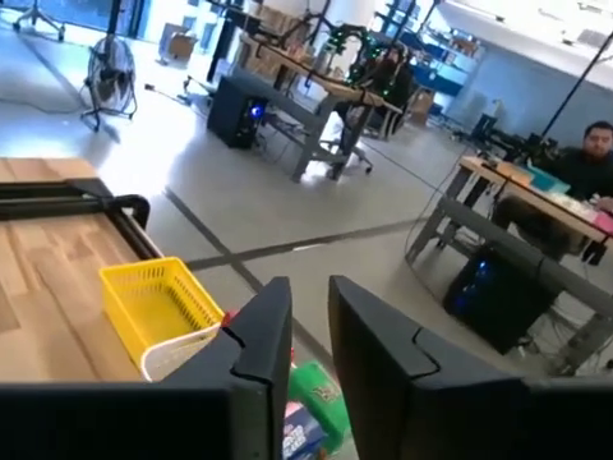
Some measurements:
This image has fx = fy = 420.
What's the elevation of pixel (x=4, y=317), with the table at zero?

Its height is 0.0in.

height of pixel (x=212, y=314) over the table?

It's 1.5in up.

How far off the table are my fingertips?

The tips are 13.7in up.

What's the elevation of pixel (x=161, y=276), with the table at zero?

Its height is 1.0in.

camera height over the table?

It's 16.3in up.

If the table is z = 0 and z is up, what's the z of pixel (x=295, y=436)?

Its height is 5.1in.

